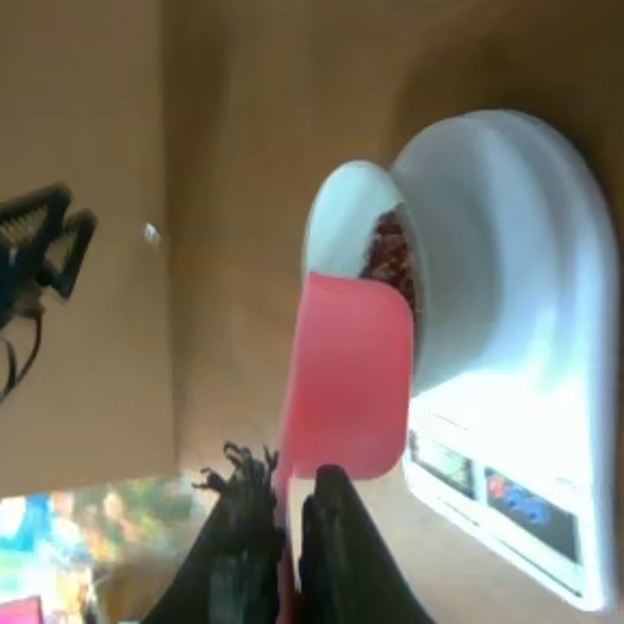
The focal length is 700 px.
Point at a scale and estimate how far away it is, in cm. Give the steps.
Position in the image: (489, 190)
Opposite edges: (412, 140), (614, 575)
Apparent size = sqrt((614 - 412)^2 + (575 - 140)^2) = 480 px
True size ≈ 22.1 cm
Distance = focal length * true size / apparent size = 700 * 22.1 / 480 = 32.2 cm
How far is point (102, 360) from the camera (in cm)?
107.4
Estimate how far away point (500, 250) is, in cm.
30.3
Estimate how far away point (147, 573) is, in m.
2.637
